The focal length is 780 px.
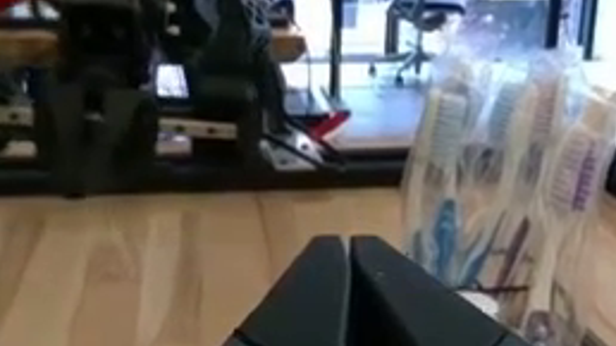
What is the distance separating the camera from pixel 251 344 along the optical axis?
73 millimetres

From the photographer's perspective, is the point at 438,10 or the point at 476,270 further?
the point at 438,10

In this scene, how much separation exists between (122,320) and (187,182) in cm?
24.8

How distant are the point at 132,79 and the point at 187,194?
0.269 metres

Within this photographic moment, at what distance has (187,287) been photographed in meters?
0.558

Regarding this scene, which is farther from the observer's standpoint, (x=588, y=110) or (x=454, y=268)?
(x=454, y=268)

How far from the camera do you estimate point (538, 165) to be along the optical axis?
0.321 m

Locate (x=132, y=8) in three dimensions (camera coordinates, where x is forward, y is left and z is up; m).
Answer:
(0.467, 0.107, 0.100)

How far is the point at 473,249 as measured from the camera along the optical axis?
0.334m

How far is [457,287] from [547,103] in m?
0.088

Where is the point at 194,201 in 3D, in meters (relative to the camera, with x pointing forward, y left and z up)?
(0.717, 0.105, -0.026)

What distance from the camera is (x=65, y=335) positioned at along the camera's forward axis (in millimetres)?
492

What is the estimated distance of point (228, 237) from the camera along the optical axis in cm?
64.3

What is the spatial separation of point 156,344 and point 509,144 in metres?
0.271

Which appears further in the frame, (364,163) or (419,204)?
(364,163)

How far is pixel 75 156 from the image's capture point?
448mm

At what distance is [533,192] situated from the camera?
12.61 inches
